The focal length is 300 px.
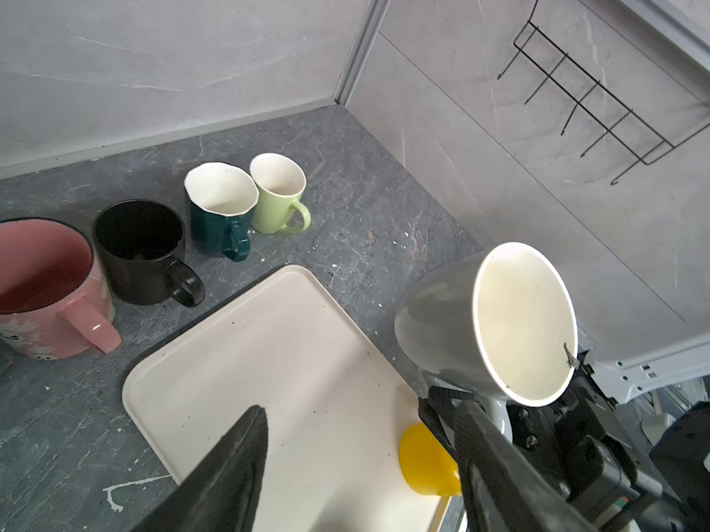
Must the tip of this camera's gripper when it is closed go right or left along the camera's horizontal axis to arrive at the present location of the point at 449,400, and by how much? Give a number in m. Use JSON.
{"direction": "right", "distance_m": 0.059}

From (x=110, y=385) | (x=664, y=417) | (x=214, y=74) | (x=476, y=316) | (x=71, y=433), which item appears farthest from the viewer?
(x=664, y=417)

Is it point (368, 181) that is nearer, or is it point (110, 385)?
point (110, 385)

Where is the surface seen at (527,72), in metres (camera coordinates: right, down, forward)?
(0.356, -0.374, 0.588)

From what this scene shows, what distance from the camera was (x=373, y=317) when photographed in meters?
0.515

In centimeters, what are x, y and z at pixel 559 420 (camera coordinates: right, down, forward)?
(13.3, 9.3, 19.5)

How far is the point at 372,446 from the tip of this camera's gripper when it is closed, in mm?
360

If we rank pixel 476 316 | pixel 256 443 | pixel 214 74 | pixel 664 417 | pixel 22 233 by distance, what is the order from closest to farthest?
pixel 256 443, pixel 476 316, pixel 22 233, pixel 214 74, pixel 664 417

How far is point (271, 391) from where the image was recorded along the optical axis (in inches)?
15.42

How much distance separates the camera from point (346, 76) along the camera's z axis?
802 mm

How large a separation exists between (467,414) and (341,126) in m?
0.777

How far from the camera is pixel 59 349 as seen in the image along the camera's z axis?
302mm

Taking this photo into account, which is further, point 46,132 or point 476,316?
point 46,132

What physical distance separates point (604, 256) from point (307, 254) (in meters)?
0.660

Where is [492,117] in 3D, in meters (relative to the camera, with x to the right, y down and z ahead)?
(0.316, -0.321, 0.664)

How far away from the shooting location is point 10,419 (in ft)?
0.958

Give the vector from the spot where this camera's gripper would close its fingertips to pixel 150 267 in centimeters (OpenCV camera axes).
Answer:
(-21.8, -4.5, 22.6)

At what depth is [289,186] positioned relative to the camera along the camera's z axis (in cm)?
47.6

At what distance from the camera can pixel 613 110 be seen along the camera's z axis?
538 millimetres

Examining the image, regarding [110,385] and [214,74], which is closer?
[110,385]

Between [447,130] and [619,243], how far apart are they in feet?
1.475

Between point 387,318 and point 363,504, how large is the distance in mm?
243

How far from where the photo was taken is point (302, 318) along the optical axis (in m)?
0.457

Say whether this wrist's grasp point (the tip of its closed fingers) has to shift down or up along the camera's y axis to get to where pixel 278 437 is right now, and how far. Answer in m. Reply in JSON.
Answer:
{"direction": "down", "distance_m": 0.145}

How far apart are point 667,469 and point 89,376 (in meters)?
0.511

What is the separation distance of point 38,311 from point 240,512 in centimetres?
27.7

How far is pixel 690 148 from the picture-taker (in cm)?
50.3
